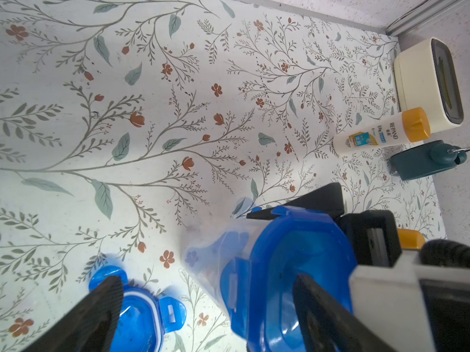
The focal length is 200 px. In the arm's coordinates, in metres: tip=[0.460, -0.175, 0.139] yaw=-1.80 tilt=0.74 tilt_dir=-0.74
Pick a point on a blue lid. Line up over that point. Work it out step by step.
Blue lid: pixel (259, 323)
Where the gripper would land: (163, 242)
Error right in the image ≈ 0.020 m
Error up in the image ≈ -0.017 m
Image right, in the arm's axes = (cos(yaw), sin(yaw)) = (cos(-1.80), sin(-1.80)) = (-0.227, -0.974)
Image up, in the arm's axes = (-sin(yaw), cos(yaw)) = (0.974, -0.227)
Move = error right × image right + error up × image up = 0.020 × (-0.227, -0.974) + (-0.017) × (0.974, -0.227) = (-0.021, -0.016) m
New position = tip + move = (0.460, -0.175) + (-0.021, -0.016) = (0.439, -0.191) m
Distance to move = √((-0.021)² + (-0.016)²) = 0.026 m
Already lined up (within 0.02 m)? 0.026 ≥ 0.02, so no
